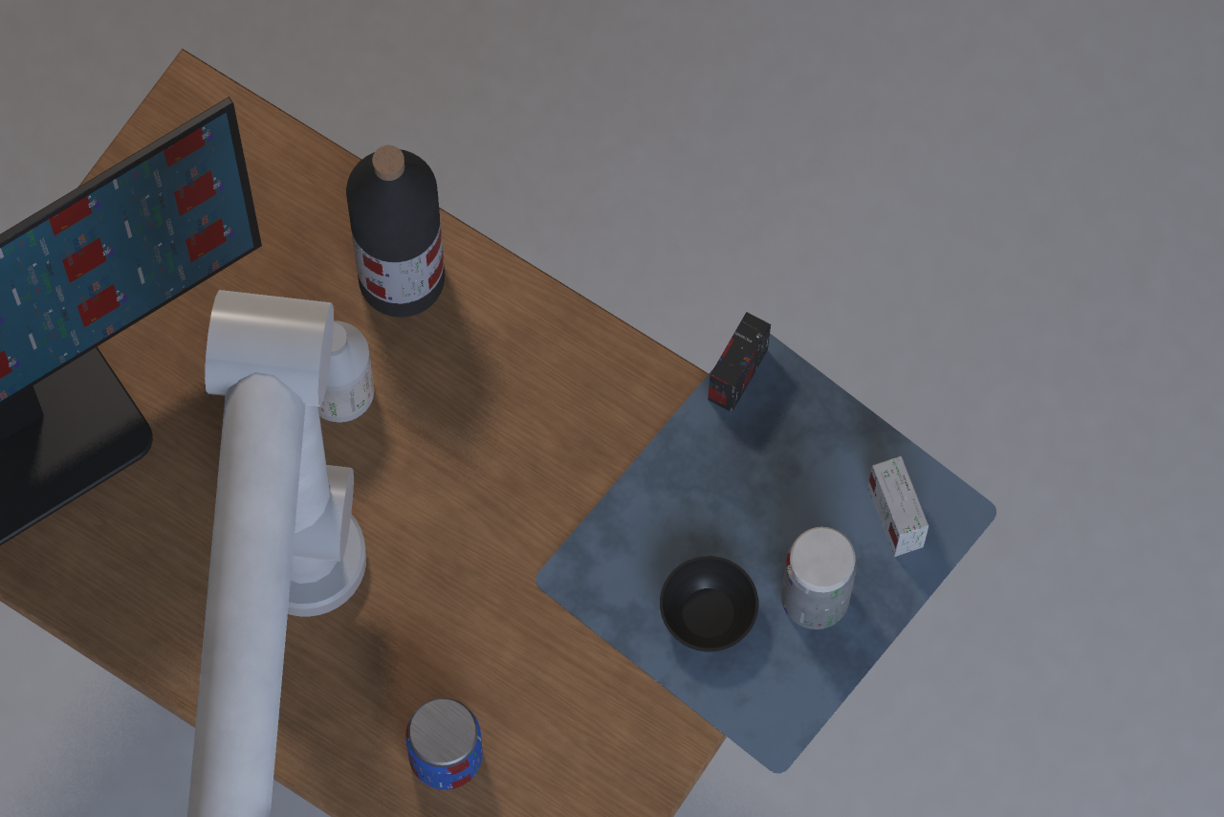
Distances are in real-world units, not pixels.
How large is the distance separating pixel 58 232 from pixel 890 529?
0.887m

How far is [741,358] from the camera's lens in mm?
4130

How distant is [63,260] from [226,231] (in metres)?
0.225

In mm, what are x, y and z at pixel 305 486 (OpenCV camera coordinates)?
(-282, 72, 3842)

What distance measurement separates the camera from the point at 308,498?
3.873 metres

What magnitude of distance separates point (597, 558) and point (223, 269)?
0.467 m

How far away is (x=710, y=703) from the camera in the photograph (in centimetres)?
409.4

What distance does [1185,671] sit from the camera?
4973 millimetres

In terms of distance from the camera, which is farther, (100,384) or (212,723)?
(100,384)

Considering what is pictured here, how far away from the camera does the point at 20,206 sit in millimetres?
5156

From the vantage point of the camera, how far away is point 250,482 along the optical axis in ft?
11.682

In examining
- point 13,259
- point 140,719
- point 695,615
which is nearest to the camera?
point 13,259

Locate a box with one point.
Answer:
(898, 506)

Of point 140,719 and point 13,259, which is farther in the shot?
point 140,719

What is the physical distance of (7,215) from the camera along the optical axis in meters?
5.152

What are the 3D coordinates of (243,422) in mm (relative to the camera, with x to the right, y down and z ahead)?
(-316, 12, 3573)

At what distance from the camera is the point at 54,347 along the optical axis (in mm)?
4015

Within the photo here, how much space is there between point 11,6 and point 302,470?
63.64 inches
